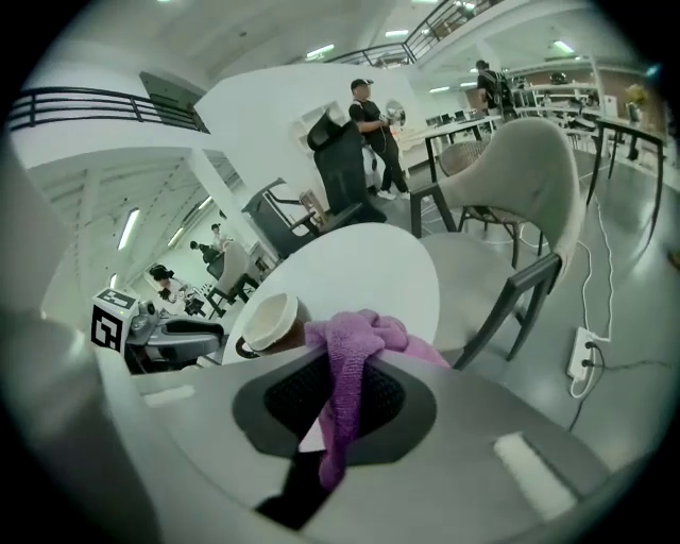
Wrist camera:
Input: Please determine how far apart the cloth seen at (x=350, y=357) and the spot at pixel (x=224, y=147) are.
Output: It's about 3.90 meters.
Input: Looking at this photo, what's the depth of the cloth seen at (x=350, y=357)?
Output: About 0.09 meters.
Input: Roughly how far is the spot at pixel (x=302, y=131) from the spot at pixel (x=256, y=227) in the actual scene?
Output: It comes to 1.97 meters.
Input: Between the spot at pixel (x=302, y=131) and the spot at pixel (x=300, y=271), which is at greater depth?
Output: Looks like the spot at pixel (x=302, y=131).
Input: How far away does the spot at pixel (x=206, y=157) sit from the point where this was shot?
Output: Looks like 1.86 meters.
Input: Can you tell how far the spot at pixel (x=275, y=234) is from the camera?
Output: Somewhere near 2.27 meters.
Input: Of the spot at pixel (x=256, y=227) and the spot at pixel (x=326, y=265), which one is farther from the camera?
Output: The farther one is the spot at pixel (x=256, y=227).
